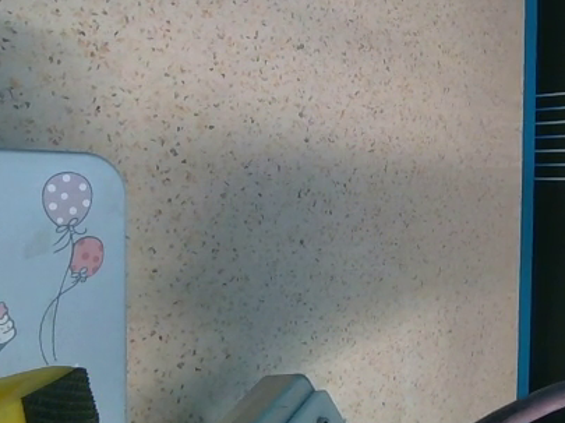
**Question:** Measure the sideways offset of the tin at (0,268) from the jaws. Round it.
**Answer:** About 10 centimetres to the left.

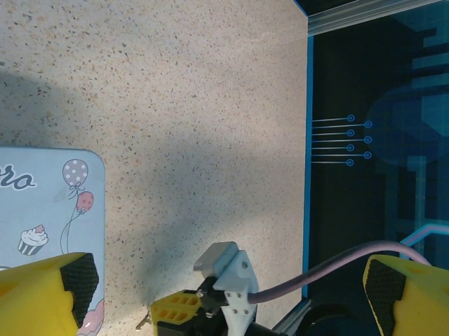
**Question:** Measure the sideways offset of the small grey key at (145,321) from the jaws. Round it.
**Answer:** About 9 centimetres to the left.

